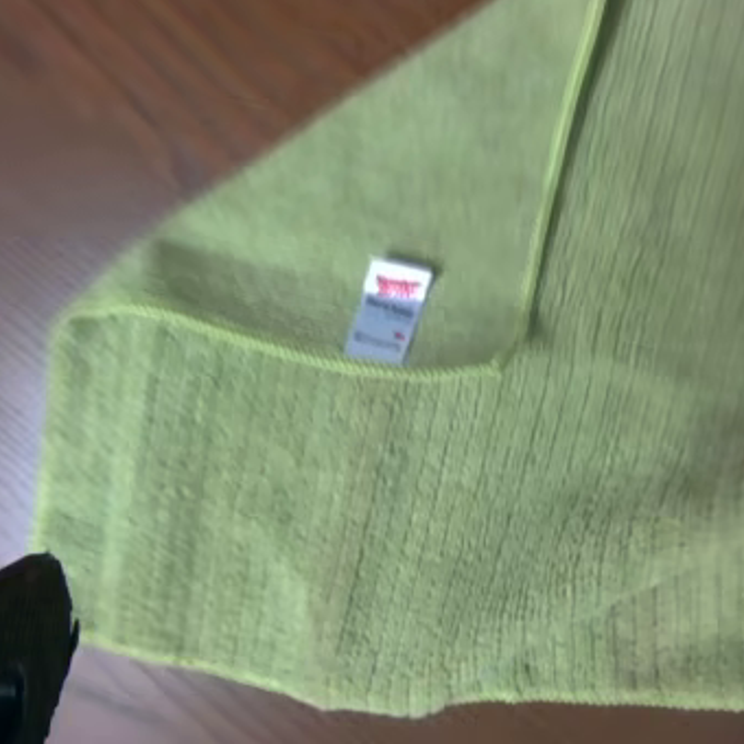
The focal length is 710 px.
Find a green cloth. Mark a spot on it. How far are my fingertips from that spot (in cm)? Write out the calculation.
Where the fingertips would meet: pixel (401, 607), depth ≈ 9.5 cm
Green cloth: pixel (469, 526), depth ≈ 26.4 cm
Ahead = object depth − fingertip depth = 26.4 − 9.5 = 16.9 cm
Right of the fingertips ≈ 2.5 cm
Down from the fingertips ≈ 3.2 cm
Total distance = √(ahead² + right² + down²) = √(16.9² + 2.5² + 3.2²) = 17.4 cm
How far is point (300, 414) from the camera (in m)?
0.266
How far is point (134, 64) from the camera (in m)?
0.258
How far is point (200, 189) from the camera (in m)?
0.260
